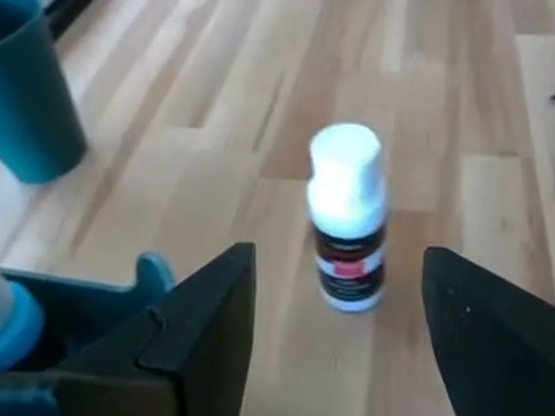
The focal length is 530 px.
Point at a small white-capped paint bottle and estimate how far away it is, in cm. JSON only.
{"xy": [347, 183], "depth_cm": 20.4}
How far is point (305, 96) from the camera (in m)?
0.39
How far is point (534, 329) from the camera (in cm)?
6.9
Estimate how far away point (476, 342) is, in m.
0.08
